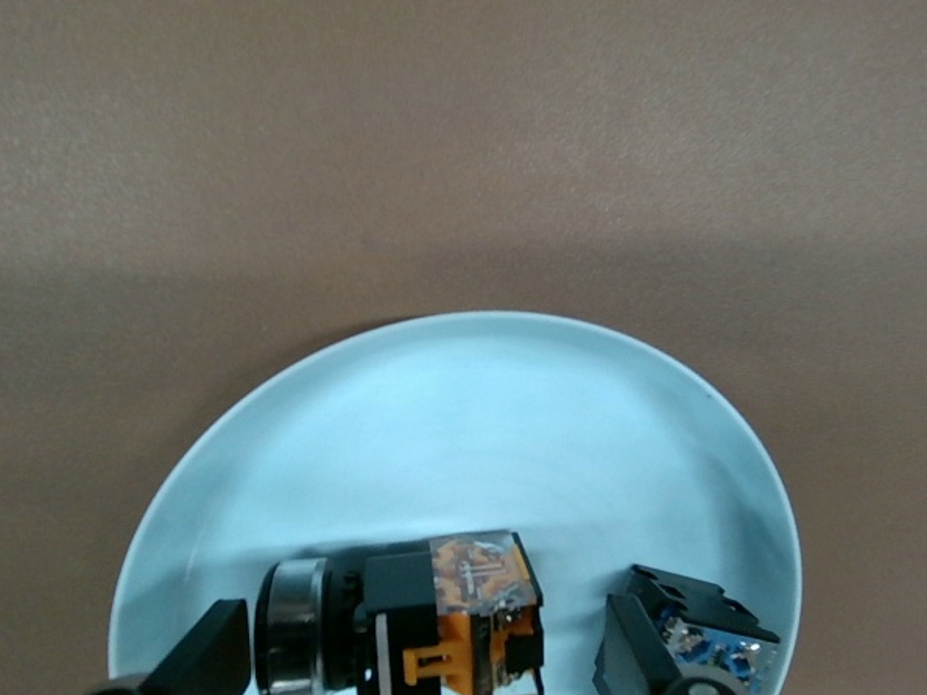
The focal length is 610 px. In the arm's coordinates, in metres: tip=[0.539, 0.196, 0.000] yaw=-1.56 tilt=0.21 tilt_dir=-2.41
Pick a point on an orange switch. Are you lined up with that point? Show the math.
Orange switch: at (408, 624)
Going straight down, the gripper lands at: (431, 609)
Offset right in the picture ≈ -0.007 m
Offset up in the picture ≈ 0.012 m (measured parallel to the ground, though from here the point appears below the landing spot)
Picture right, in the arm's axes = (cos(yaw), sin(yaw)) = (cos(-1.56), sin(-1.56)) = (0.011, -1.000)
Picture up, in the arm's axes = (-sin(yaw), cos(yaw)) = (1.000, 0.011)
Move = offset right × picture right + offset up × picture up = -0.007 × (0.011, -1.000) + 0.012 × (1.000, 0.011) = (0.012, 0.007) m
Goal = tip + move = (0.539, 0.196) + (0.012, 0.007) = (0.551, 0.203) m
Length of the move = √(0.012² + 0.007²) = 0.014 m
Lined up (within 0.02 m)? 0.014 < 0.02, so yes
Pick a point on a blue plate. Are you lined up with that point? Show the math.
Blue plate: at (465, 423)
Going straight down, the gripper lands at: (431, 609)
Offset right in the picture ≈ 0.012 m
Offset up in the picture ≈ 0.049 m
Picture right, in the arm's axes = (cos(yaw), sin(yaw)) = (cos(-1.56), sin(-1.56)) = (0.011, -1.000)
Picture up, in the arm's axes = (-sin(yaw), cos(yaw)) = (1.000, 0.011)
Move = offset right × picture right + offset up × picture up = 0.012 × (0.011, -1.000) + 0.049 × (1.000, 0.011) = (0.049, -0.011) m
Goal = tip + move = (0.539, 0.196) + (0.049, -0.011) = (0.588, 0.185) m
Length of the move = √(0.049² + (-0.011)²) = 0.050 m
Lined up (within 0.02 m)? 0.050 ≥ 0.02, so no
